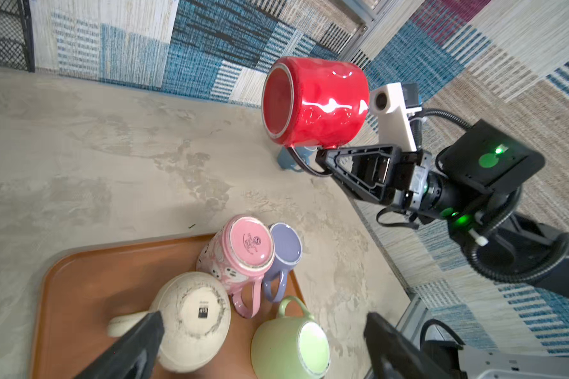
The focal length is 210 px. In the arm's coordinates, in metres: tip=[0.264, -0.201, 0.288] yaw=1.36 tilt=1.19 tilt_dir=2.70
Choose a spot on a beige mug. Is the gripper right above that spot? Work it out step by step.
Beige mug: at (195, 314)
Going straight down, the gripper lands at: (157, 342)
Error right in the picture ≈ 0.020 m
Error up in the picture ≈ 0.021 m
Picture right, in the arm's axes = (cos(yaw), sin(yaw)) = (cos(1.36), sin(1.36)) = (0.209, 0.978)
Picture up, in the arm's axes = (-sin(yaw), cos(yaw)) = (-0.978, 0.209)
Move = error right × picture right + error up × picture up = 0.020 × (0.209, 0.978) + 0.021 × (-0.978, 0.209) = (-0.016, 0.024) m
Target = tip + move = (0.264, -0.201) + (-0.016, 0.024) = (0.248, -0.177) m
Distance to move = √((-0.016)² + 0.024²) = 0.029 m
Lined up (within 0.02 m)? 0.029 ≥ 0.02, so no
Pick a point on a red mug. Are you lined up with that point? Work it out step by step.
Red mug: at (317, 103)
Going straight down, the gripper lands at: (157, 342)
Error right in the picture ≈ 0.049 m
Error up in the picture ≈ 0.156 m
Picture right, in the arm's axes = (cos(yaw), sin(yaw)) = (cos(1.36), sin(1.36)) = (0.209, 0.978)
Picture up, in the arm's axes = (-sin(yaw), cos(yaw)) = (-0.978, 0.209)
Move = error right × picture right + error up × picture up = 0.049 × (0.209, 0.978) + 0.156 × (-0.978, 0.209) = (-0.142, 0.081) m
Target = tip + move = (0.264, -0.201) + (-0.142, 0.081) = (0.122, -0.120) m
Distance to move = √((-0.142)² + 0.081²) = 0.163 m
Lined up (within 0.02 m)? 0.163 ≥ 0.02, so no
